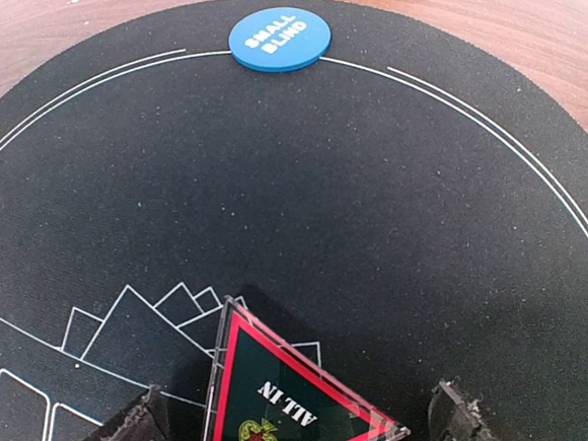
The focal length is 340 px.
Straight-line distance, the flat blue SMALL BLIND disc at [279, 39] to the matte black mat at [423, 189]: 9.6 cm.
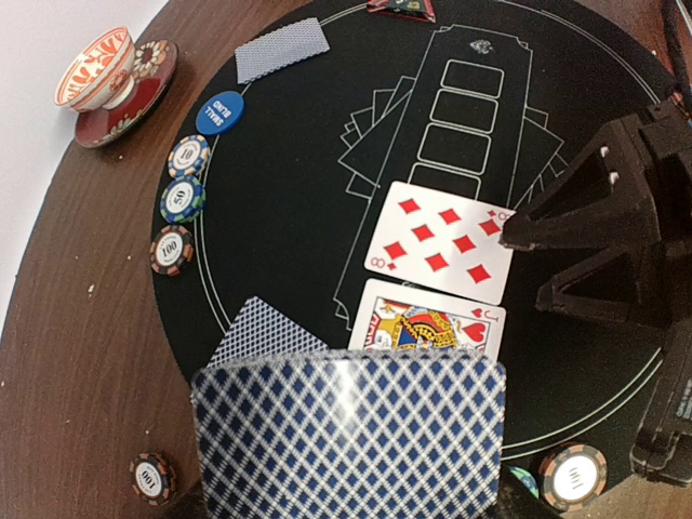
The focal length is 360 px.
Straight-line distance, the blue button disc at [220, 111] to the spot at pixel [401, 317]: 23.2 cm.
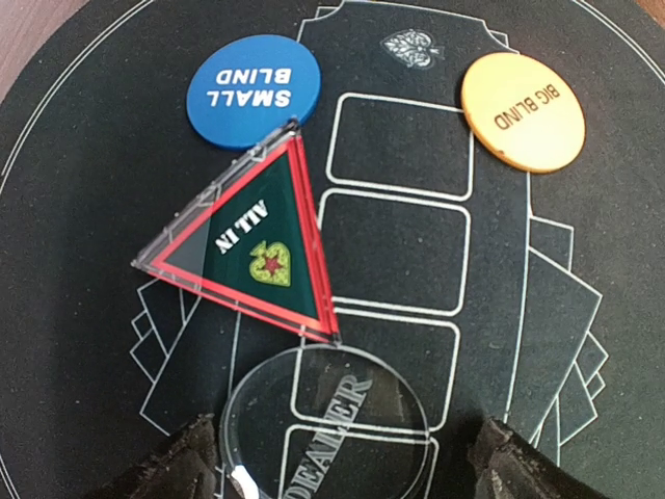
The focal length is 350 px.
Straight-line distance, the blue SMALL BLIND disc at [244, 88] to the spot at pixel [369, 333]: 9.1 cm.
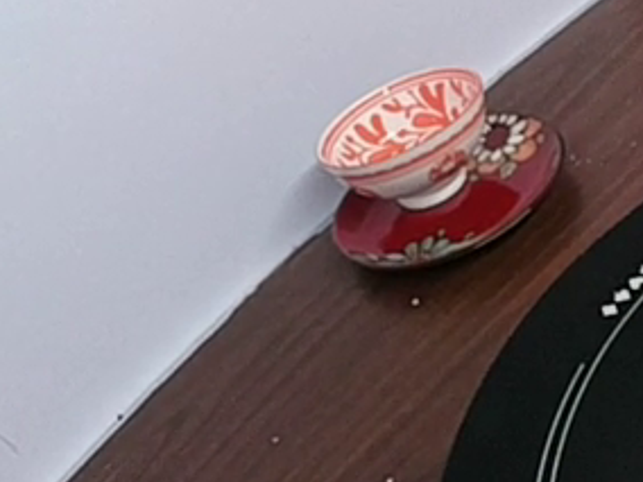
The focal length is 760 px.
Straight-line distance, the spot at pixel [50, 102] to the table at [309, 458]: 27.3 cm.
